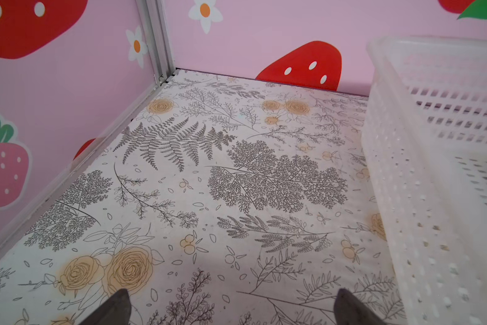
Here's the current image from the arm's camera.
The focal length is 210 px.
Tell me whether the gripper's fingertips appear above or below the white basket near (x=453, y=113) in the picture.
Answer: below
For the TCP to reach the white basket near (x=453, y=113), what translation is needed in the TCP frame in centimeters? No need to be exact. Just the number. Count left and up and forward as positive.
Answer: [-25, +5, +18]
